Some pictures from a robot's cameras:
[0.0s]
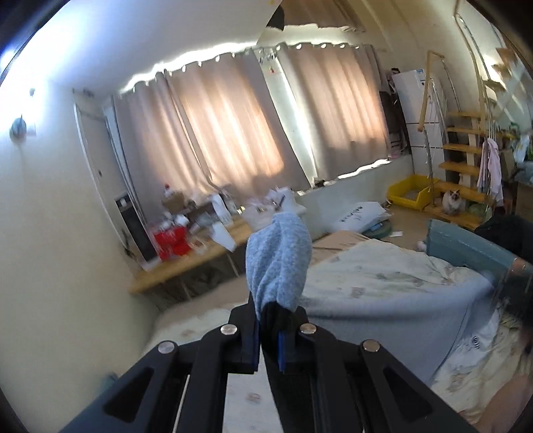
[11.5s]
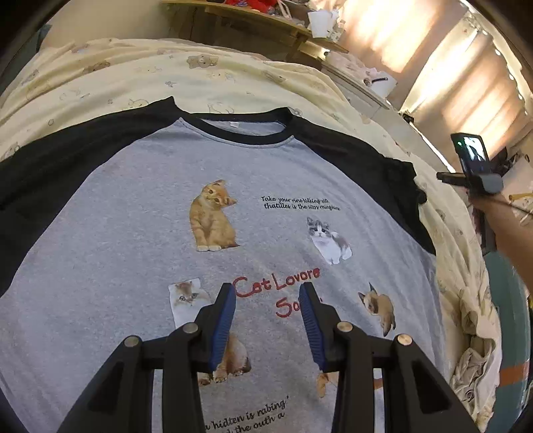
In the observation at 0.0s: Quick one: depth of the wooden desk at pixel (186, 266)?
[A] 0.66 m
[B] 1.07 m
[B] 1.07 m

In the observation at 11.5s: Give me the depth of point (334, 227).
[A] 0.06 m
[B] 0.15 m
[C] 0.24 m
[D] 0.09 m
[C] 0.24 m

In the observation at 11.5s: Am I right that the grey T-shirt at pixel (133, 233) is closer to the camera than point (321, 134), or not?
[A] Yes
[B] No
[A] Yes

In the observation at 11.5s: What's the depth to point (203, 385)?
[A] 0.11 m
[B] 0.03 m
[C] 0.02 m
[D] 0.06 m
[A] 0.11 m

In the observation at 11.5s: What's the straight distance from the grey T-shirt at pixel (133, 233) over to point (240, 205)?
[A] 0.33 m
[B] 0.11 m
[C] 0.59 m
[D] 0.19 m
[B] 0.11 m

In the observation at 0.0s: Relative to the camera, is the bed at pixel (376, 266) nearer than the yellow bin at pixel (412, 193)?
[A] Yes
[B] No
[A] Yes

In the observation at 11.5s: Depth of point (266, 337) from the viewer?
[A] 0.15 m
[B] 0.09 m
[A] 0.15 m

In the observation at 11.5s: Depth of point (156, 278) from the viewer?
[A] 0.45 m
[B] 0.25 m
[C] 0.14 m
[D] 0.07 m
[C] 0.14 m

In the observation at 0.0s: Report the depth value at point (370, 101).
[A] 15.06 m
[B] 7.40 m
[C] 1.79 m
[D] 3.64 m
[C] 1.79 m

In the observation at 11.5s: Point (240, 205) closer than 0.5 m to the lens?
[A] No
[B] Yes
[B] Yes

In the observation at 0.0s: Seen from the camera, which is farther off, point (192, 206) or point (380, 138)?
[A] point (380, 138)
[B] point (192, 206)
[A] point (380, 138)

